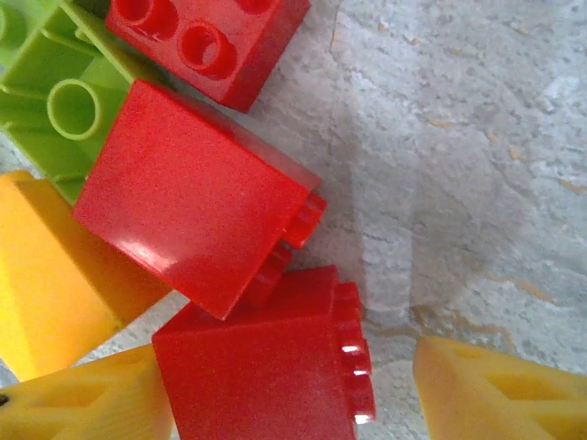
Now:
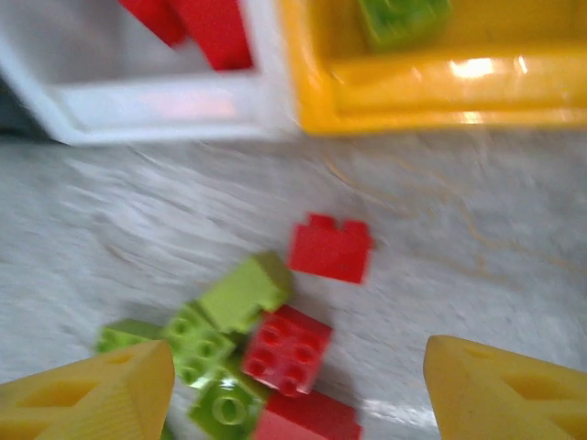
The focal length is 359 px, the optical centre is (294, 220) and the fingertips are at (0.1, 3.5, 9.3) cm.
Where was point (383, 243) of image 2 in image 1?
out of view
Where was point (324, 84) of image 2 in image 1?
out of view
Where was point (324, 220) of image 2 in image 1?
out of view
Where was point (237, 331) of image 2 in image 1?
out of view
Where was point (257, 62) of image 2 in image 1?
out of view
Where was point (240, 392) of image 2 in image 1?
[103, 70]
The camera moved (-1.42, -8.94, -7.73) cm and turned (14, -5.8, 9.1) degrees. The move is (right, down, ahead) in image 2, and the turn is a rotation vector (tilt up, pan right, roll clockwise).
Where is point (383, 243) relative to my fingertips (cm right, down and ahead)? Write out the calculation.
Match in image 1: out of view, so can't triangulate
Estimated depth ≈ 16.8 cm
Right of the camera = (x − centre x) × depth ÷ focal length = (383 − 294) × 16.8 ÷ 359 = 4.2 cm
Down from the camera = (y − centre y) × depth ÷ focal length = (243 − 220) × 16.8 ÷ 359 = 1.1 cm
Offset = (right, down, depth) − fingertips = (4.2, 1.1, 16.8) − (0.1, 3.5, 9.3) = (4.1, -2.4, 7.5) cm
Between the fingers? no
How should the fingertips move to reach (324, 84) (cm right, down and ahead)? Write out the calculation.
Match in image 1: out of view, so can't triangulate
Estimated depth ≈ 12.8 cm
Right of the camera = (x − centre x) × depth ÷ focal length = (324 − 294) × 12.8 ÷ 359 = 1.1 cm
Down from the camera = (y − centre y) × depth ÷ focal length = (84 − 220) × 12.8 ÷ 359 = -4.8 cm
Offset = (right, down, depth) − fingertips = (1.1, -4.8, 12.8) − (0.1, 3.5, 9.3) = (1.0, -8.3, 3.5) cm
Between the fingers? no
